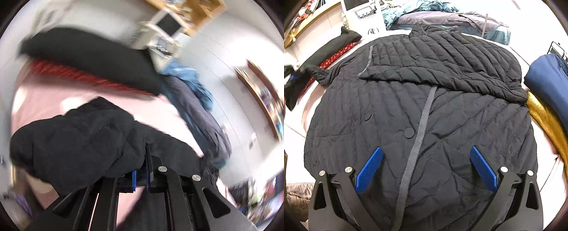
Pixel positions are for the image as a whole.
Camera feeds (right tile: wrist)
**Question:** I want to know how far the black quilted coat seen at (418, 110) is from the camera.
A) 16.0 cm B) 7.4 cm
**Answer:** A)

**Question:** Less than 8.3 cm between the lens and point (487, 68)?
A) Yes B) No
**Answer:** B)

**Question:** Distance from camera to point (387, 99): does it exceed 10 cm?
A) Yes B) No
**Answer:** A)

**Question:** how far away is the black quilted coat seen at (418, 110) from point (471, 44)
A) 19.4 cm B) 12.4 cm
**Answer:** A)

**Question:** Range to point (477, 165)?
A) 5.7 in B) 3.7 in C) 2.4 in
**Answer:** B)

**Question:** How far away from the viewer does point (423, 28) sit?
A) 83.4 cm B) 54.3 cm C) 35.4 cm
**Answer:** C)

